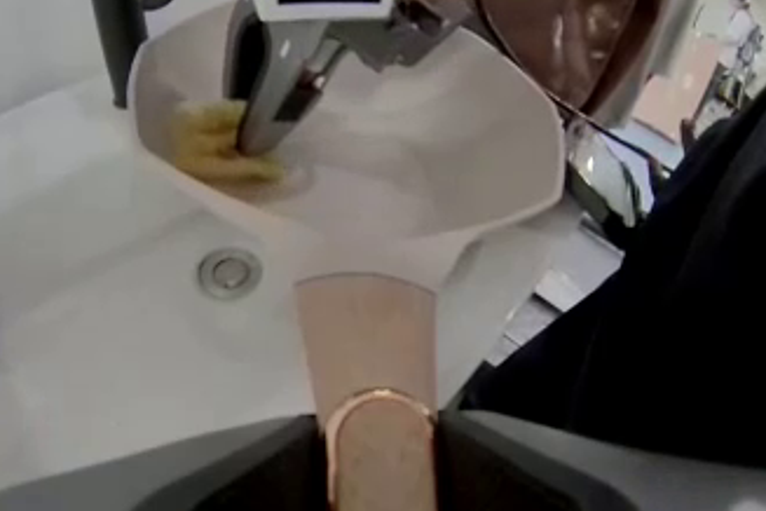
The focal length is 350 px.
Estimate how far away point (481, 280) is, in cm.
21.9
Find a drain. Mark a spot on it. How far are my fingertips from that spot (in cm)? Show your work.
Where the fingertips would meet: at (392, 411), depth: about 11.0 cm
Drain: at (228, 273), depth: about 29.3 cm
Forward = object depth - fingertip depth = 29.3 - 11.0 = 18.3 cm
Right of the fingertips: about -12.9 cm
Down from the fingertips: about -3.3 cm
Distance = sqrt(forward^2 + right^2 + down^2) = sqrt(18.3^2 + (-12.9)^2 + (-3.3)^2) = 22.6 cm
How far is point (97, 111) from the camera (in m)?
0.259
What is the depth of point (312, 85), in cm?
19.7
